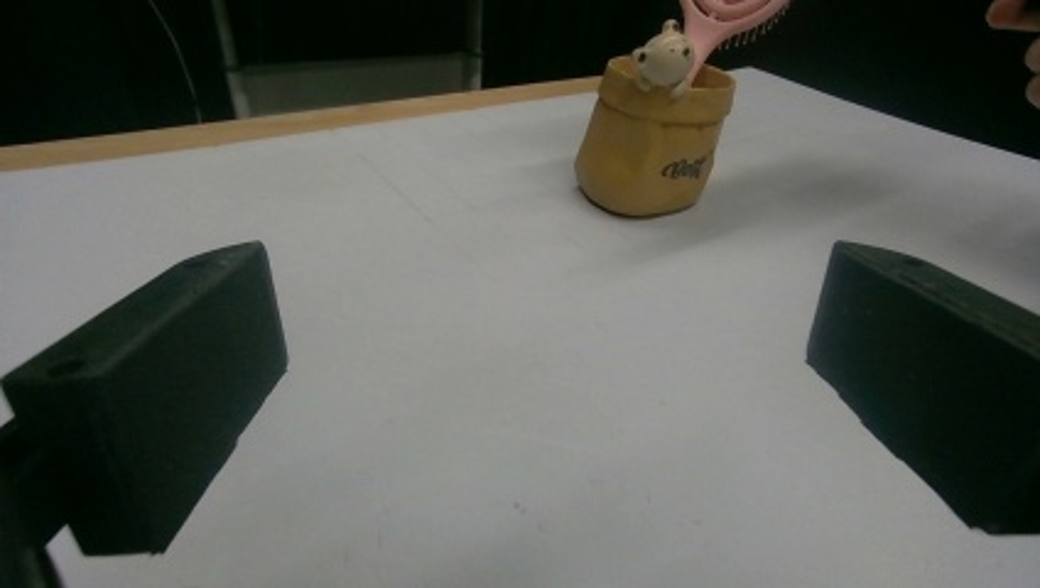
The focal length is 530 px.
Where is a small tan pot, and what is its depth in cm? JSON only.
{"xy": [643, 162], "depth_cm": 30.0}
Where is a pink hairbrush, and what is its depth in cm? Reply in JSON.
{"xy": [719, 25], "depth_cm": 26.8}
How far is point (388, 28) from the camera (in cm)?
172.0
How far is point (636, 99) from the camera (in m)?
0.285
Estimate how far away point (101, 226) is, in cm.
26.5
